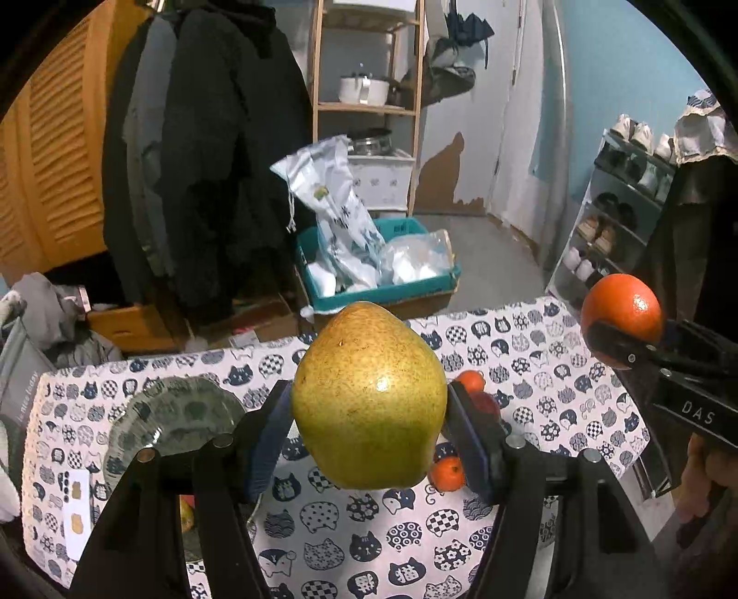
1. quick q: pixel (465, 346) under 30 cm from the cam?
no
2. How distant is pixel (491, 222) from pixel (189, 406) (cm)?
202.6 cm
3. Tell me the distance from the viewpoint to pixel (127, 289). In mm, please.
497 mm
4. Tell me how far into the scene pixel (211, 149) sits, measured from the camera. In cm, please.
40.5 cm
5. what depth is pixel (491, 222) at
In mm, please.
1817 mm
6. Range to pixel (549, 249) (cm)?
134.4 cm
